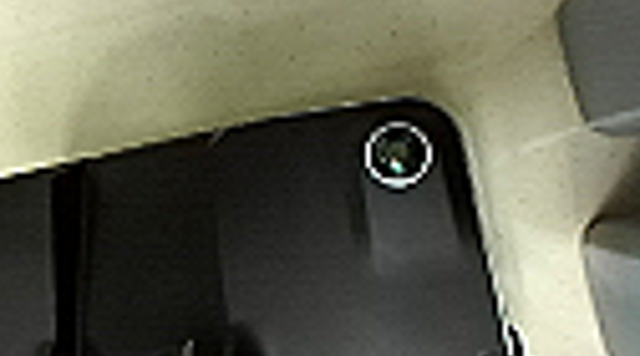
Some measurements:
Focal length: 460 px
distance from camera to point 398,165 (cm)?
The range from the camera to point 398,165 is 38.1 centimetres.
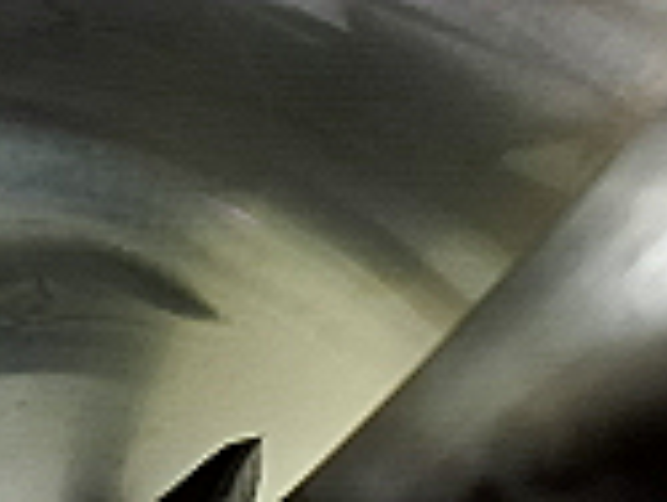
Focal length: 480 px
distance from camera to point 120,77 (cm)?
The range from the camera to point 120,77 is 11.9 centimetres.
